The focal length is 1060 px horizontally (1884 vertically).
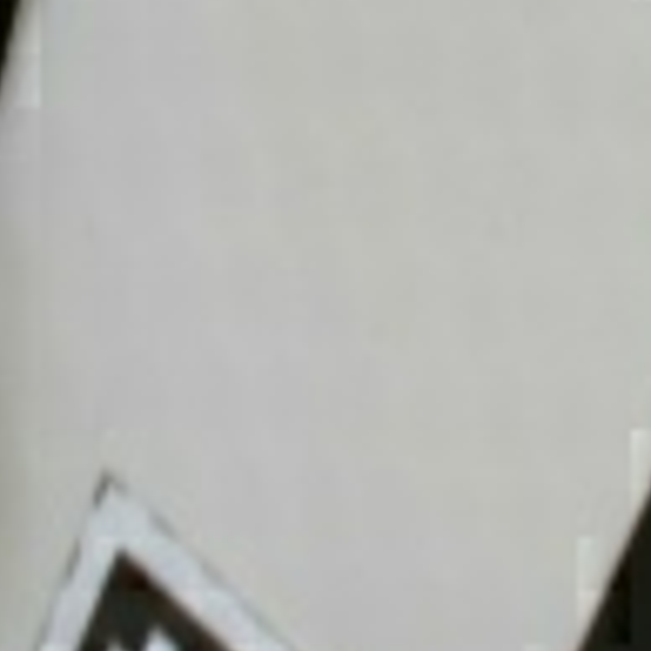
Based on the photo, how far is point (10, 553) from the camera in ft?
0.303

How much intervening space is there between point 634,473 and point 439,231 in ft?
0.073

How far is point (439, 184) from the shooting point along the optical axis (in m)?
0.089

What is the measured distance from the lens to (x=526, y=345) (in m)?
0.092

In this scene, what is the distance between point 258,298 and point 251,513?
1.1 centimetres

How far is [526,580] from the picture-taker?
0.314ft

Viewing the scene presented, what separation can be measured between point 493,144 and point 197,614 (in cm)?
3.5

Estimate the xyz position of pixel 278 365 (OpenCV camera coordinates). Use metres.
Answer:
(-0.004, 0.002, 0.091)

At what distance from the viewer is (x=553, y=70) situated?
0.288 feet

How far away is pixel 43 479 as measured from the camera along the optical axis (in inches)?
3.60

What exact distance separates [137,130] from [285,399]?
18 millimetres

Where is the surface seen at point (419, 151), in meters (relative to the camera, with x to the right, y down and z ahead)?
(0.008, -0.008, 0.088)

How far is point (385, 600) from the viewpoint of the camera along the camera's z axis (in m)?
0.095

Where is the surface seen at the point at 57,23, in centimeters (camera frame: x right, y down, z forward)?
(-2.1, -1.3, 8.5)

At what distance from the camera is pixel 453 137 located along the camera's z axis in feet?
0.290

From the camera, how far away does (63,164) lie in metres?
0.087
